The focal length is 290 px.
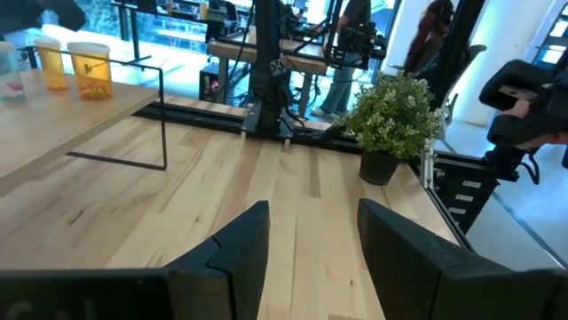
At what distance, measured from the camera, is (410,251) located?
0.068 metres

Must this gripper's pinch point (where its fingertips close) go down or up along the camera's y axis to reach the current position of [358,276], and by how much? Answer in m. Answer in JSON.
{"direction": "down", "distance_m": 0.132}

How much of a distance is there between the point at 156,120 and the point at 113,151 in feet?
0.576

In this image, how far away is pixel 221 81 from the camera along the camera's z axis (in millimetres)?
2086

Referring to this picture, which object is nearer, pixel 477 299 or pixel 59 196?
pixel 477 299

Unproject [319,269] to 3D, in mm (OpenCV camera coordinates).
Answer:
(43, 142, 381)

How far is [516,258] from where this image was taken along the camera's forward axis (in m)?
1.863

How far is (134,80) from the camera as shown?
3263mm

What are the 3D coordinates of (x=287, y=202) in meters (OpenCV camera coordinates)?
(0.000, 0.068, 0.498)

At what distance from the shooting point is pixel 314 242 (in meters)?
0.425

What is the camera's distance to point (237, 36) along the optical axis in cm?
229.3

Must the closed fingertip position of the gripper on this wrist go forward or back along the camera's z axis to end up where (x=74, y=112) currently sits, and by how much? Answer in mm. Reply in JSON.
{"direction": "forward", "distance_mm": 225}

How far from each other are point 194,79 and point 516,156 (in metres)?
3.486

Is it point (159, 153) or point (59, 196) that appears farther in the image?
point (159, 153)

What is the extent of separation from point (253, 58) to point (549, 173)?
3589 millimetres

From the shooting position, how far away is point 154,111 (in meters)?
0.712

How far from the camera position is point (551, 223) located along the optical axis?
2309 mm

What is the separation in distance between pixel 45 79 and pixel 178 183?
0.231 metres

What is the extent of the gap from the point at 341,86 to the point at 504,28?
235.7cm

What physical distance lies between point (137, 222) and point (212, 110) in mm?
470

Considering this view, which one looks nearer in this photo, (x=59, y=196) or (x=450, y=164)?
(x=59, y=196)

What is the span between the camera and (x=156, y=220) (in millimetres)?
410

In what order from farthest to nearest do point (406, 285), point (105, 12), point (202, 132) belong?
point (105, 12) > point (202, 132) > point (406, 285)

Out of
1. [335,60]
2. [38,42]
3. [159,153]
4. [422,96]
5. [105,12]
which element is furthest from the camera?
[105,12]

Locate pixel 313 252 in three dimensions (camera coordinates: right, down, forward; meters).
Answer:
(0.038, 0.126, 0.407)

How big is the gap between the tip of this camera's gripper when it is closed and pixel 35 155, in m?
0.272

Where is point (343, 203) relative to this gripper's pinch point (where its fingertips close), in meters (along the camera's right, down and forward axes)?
(0.093, 0.054, 0.414)
